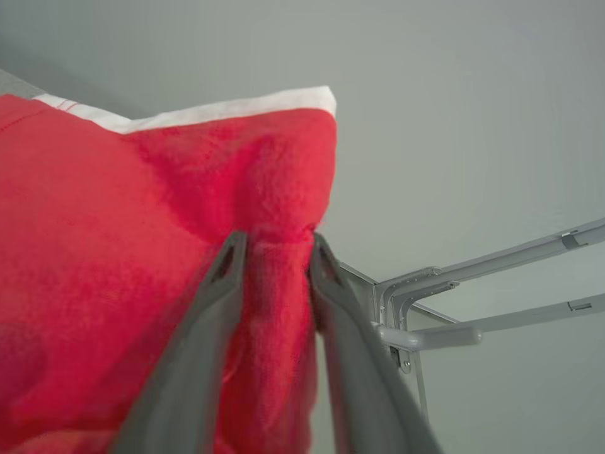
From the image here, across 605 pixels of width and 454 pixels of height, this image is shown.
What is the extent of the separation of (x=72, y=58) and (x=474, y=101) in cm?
58.8

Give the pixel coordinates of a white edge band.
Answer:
(229, 107)

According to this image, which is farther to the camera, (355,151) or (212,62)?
(355,151)

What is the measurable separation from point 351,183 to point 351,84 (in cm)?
19.9

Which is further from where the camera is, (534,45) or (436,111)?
(436,111)

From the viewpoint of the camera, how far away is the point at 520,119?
44.7 cm

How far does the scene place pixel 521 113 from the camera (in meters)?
0.444

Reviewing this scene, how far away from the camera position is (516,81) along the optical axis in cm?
43.6

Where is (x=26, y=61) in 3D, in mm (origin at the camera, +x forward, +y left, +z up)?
(400, 398, 240)

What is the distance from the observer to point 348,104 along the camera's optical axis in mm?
479

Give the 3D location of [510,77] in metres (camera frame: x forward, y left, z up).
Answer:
(0.440, -0.288, 0.207)

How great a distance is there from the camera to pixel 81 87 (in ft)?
1.447

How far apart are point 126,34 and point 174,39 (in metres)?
0.063

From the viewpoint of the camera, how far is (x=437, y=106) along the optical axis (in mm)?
484

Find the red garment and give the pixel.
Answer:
(34, 251)

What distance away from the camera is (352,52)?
415 mm

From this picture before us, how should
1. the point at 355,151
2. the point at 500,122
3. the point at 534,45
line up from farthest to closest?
1. the point at 355,151
2. the point at 500,122
3. the point at 534,45

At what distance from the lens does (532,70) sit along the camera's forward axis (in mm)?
413

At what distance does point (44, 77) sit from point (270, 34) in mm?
349
